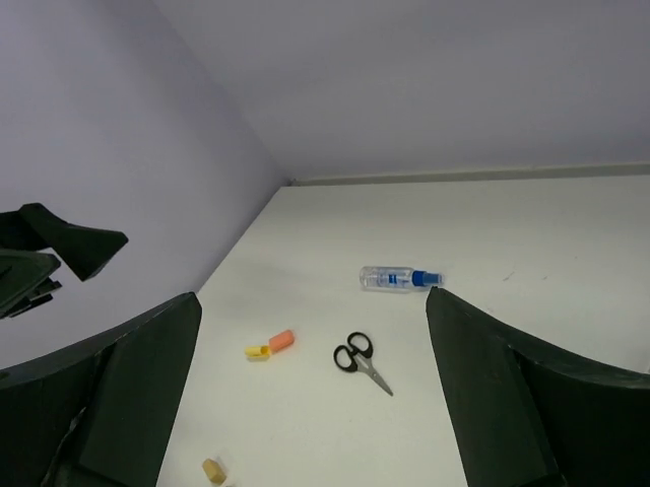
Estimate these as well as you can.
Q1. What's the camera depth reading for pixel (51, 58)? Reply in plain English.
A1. The range from the camera to pixel (51, 58) is 69.0cm.

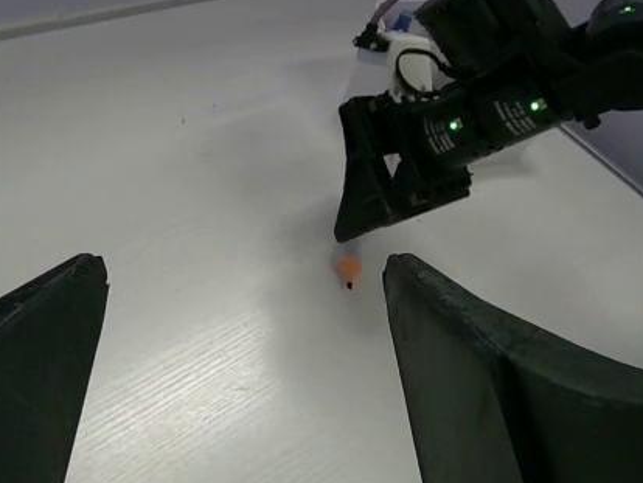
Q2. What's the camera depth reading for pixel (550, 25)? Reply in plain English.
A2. The range from the camera to pixel (550, 25) is 38.2cm.

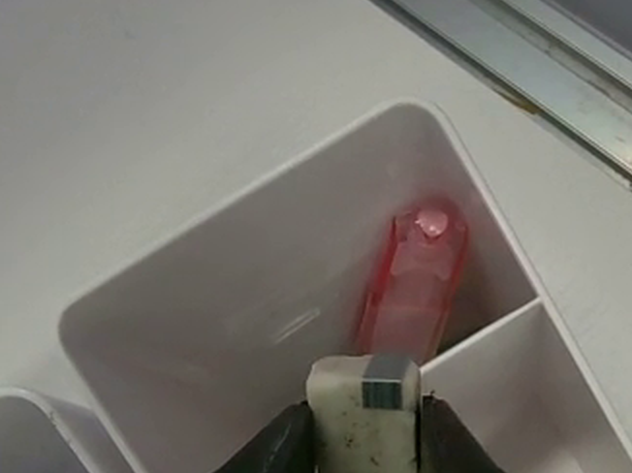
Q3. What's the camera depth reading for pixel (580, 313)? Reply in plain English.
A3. The range from the camera to pixel (580, 313) is 26.8cm.

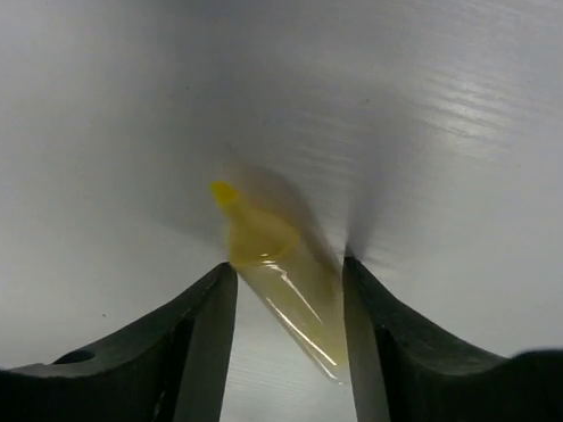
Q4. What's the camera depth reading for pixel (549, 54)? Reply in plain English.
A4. The range from the camera to pixel (549, 54) is 9.3cm.

